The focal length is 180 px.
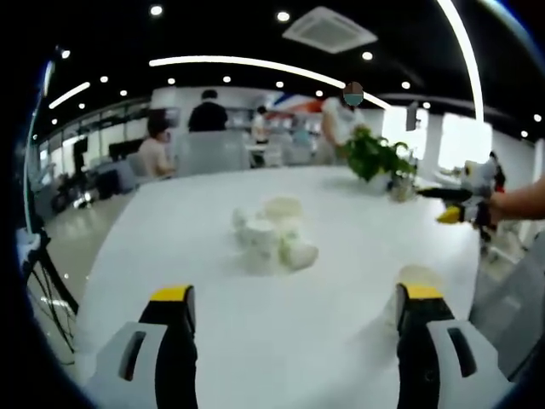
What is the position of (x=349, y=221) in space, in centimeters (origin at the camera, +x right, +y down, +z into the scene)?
(17.4, 3.4, 52.1)

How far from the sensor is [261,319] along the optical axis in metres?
0.215

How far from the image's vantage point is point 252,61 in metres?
2.655

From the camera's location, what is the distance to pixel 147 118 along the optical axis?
5.842ft

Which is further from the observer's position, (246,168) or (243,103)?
(243,103)

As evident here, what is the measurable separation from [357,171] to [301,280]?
66.2cm

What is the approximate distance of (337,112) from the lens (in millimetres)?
1445

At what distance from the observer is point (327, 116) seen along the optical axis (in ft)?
4.864

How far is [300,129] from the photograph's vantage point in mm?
4940

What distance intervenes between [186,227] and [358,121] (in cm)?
165.7

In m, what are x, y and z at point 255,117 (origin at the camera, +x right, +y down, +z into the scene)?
(-1.025, -2.625, 4.630)

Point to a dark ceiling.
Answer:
(213, 25)

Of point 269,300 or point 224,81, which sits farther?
point 224,81

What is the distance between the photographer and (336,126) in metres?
1.470

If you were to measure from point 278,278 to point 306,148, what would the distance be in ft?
9.485

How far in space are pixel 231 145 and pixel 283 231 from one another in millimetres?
910

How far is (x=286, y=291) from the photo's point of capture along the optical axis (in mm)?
267

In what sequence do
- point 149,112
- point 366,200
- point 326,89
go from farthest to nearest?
point 326,89
point 149,112
point 366,200
